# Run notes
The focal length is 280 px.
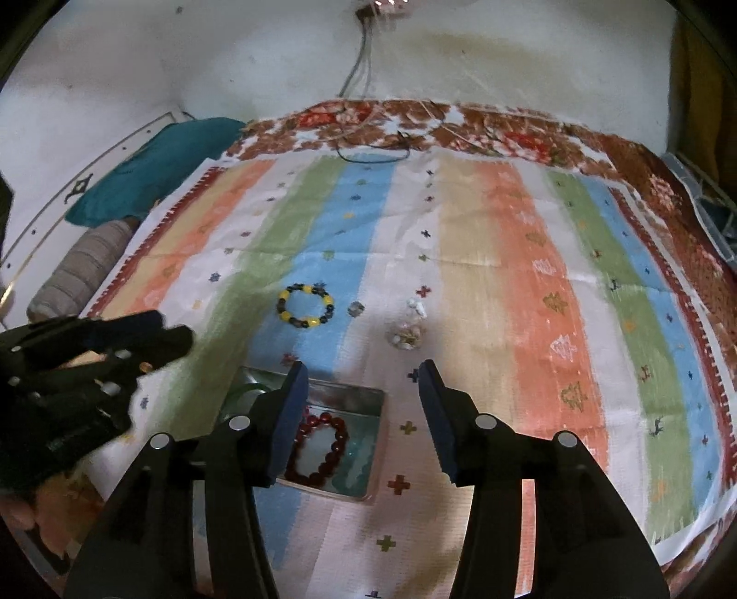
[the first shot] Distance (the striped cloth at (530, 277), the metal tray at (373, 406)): 277 mm
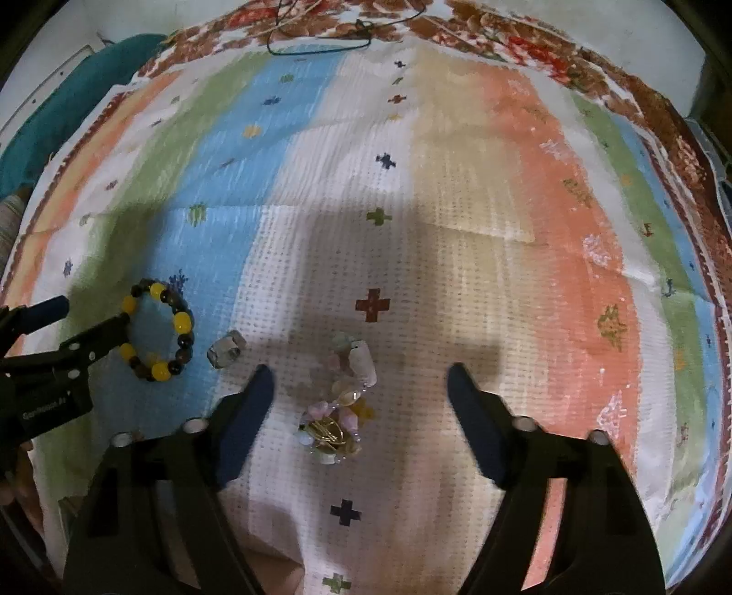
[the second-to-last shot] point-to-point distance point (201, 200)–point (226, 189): 75 mm
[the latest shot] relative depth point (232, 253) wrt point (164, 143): -57 mm
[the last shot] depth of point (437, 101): 237 mm
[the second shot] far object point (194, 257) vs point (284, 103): point (284, 103)
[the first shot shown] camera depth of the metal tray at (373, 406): 233 mm
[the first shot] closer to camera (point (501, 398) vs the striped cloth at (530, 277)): point (501, 398)
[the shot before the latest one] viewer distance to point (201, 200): 606 mm
